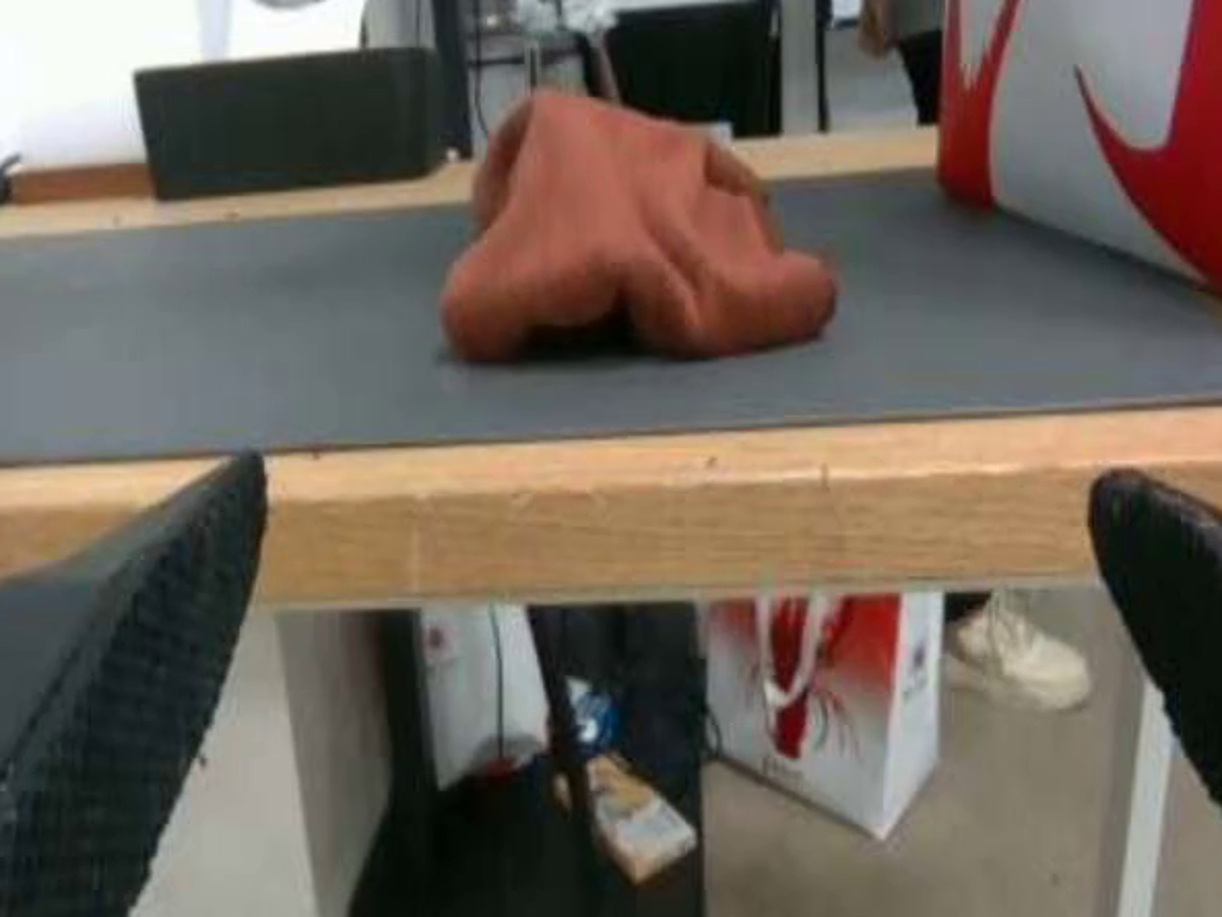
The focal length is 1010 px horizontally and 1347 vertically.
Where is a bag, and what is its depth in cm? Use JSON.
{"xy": [824, 678], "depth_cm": 142.1}
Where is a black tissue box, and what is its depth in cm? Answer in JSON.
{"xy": [335, 116], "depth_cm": 83.4}
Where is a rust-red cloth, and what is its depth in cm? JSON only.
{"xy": [618, 213], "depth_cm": 33.0}
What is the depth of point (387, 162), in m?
0.848
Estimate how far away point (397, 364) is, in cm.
35.1
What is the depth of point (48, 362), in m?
0.394
